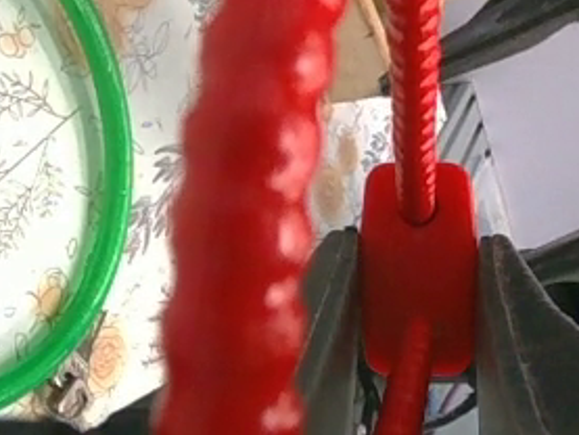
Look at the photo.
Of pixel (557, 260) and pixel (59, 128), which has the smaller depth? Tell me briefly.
Looks like pixel (557, 260).
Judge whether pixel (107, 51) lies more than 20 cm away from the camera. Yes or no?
yes
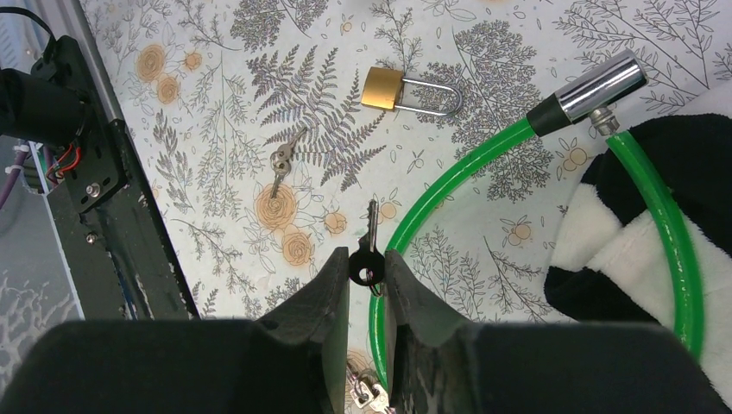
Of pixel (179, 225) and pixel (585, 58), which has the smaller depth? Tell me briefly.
Looks like pixel (585, 58).
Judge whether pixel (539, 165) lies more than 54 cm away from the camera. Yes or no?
no
